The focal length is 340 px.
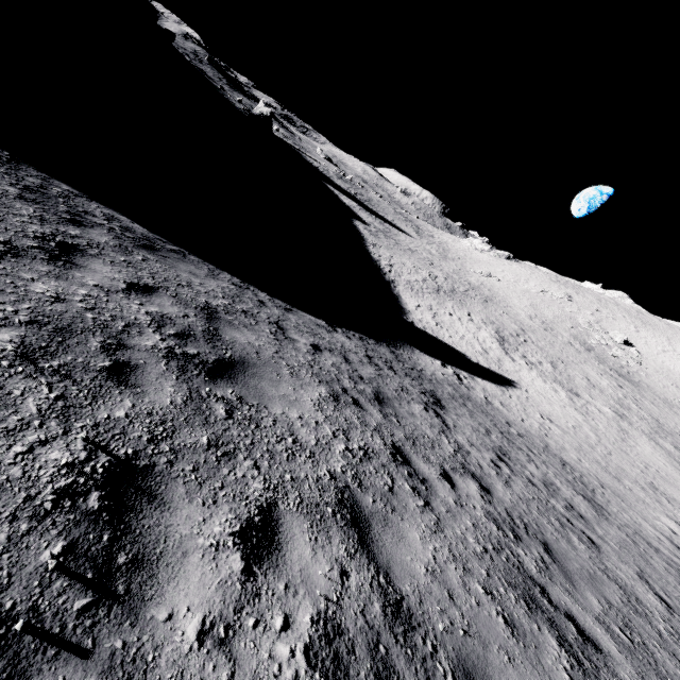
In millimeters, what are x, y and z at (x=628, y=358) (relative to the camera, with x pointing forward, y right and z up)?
(45188, 38339, -2471)

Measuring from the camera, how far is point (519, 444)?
12.1 m

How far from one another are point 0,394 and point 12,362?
1.26ft

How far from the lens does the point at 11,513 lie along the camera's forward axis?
5.87 ft

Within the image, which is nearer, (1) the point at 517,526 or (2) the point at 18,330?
(2) the point at 18,330

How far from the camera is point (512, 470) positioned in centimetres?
872

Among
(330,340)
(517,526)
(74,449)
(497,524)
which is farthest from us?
(330,340)

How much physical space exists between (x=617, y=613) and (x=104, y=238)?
996 centimetres

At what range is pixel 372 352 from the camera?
12477mm

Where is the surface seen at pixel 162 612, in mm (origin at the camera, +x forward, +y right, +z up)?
(1826, -956, -1464)

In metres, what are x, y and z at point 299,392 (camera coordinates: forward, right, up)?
(5.37, -0.65, -0.83)

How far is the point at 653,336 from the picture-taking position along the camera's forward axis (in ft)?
172

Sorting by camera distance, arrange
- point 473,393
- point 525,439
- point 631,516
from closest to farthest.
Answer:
1. point 631,516
2. point 525,439
3. point 473,393

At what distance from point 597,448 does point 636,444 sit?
6378mm

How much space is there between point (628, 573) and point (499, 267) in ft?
228

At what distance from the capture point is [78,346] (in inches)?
125

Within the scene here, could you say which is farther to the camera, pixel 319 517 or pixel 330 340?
pixel 330 340

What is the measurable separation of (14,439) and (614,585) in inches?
327

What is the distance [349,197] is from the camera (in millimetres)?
64562

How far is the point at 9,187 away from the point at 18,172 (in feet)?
3.61

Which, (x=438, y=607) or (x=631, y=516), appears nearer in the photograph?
(x=438, y=607)

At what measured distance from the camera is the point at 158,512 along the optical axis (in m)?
2.29

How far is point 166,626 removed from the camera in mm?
1784
